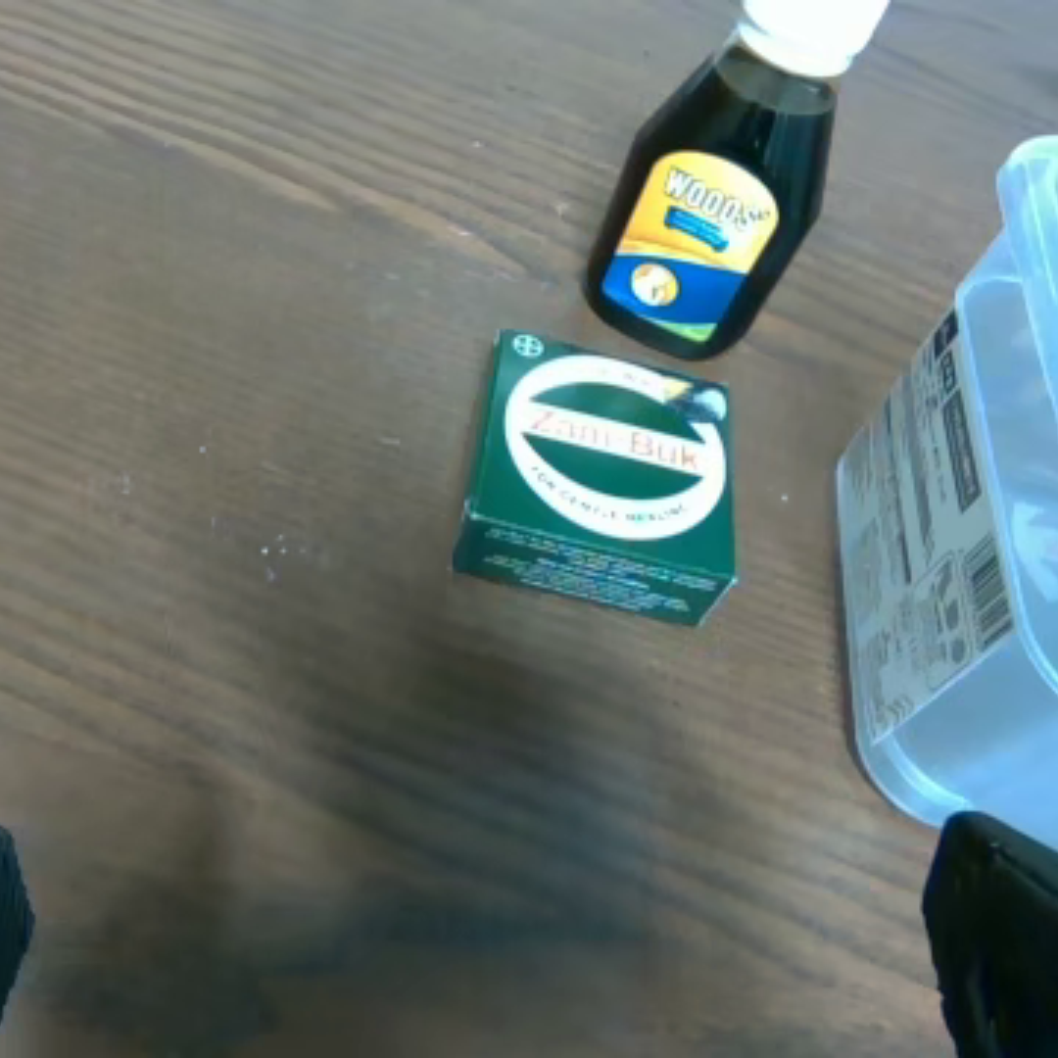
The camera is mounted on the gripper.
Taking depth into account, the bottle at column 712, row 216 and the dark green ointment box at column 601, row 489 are 86 millimeters apart.
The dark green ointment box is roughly 62 millimeters across.
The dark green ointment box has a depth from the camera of 225 millimeters.
